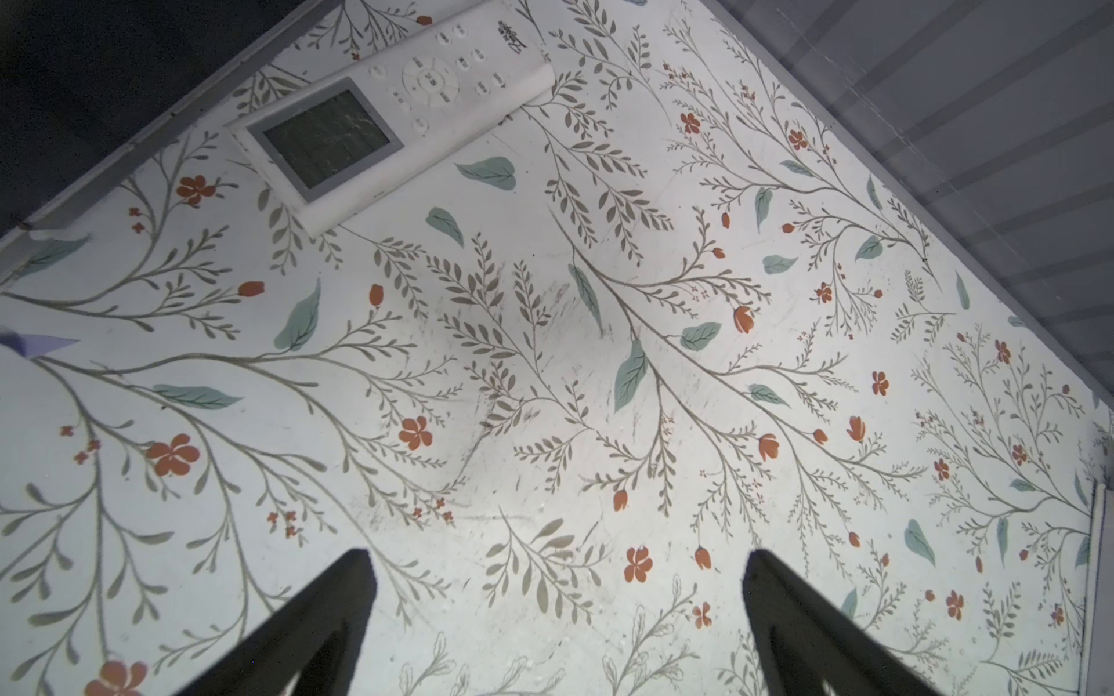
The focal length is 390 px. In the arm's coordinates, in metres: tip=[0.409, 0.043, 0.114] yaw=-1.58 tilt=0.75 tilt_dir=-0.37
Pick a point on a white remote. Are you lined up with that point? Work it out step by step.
White remote: at (350, 136)
Where the gripper would land if it went straight down: (493, 507)
Offset right in the picture ≈ -0.073 m
Offset up in the picture ≈ 0.156 m
Picture right, in the arm's axes = (cos(yaw), sin(yaw)) = (cos(-1.58), sin(-1.58)) = (-0.009, -1.000)
Picture up, in the arm's axes = (-sin(yaw), cos(yaw)) = (1.000, -0.009)
Move = offset right * picture right + offset up * picture up = -0.073 * (-0.009, -1.000) + 0.156 * (1.000, -0.009) = (0.157, 0.072) m
Goal = tip + move = (0.409, 0.043) + (0.157, 0.072) = (0.566, 0.115) m
Distance to move = sqrt(0.157^2 + 0.072^2) = 0.173 m
Lined up (within 0.02 m)? 0.173 >= 0.02, so no
